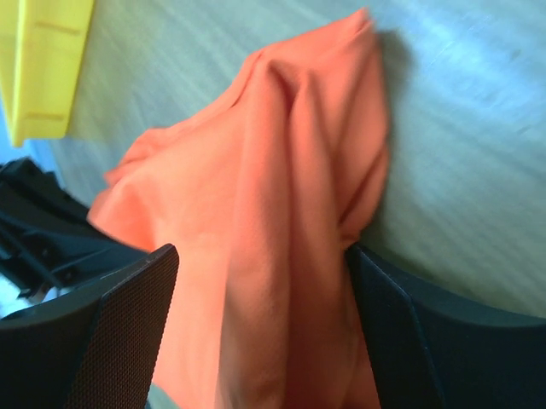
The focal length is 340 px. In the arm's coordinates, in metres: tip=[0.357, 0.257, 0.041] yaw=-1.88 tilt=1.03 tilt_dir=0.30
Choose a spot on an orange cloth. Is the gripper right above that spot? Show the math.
Orange cloth: at (281, 256)
Where the gripper would land: (306, 240)
Offset right in the image ≈ 0.027 m (measured in the arm's xy plane; from this camera angle, the point appears left of the landing spot)
Offset up in the image ≈ 0.005 m (measured in the arm's xy plane; from this camera angle, the point appears below the landing spot)
Image right, in the arm's axes = (cos(yaw), sin(yaw)) = (cos(-1.88), sin(-1.88)) = (-0.304, -0.953)
Image up, in the arm's axes = (-sin(yaw), cos(yaw)) = (0.953, -0.304)
Move = offset right × image right + offset up × image up = 0.027 × (-0.304, -0.953) + 0.005 × (0.953, -0.304) = (-0.003, -0.027) m
Target = tip + move = (0.357, 0.257) + (-0.003, -0.027) = (0.354, 0.230) m
Distance to move = √((-0.003)² + (-0.027)²) = 0.027 m
Lined up (within 0.02 m)? 0.027 ≥ 0.02, so no
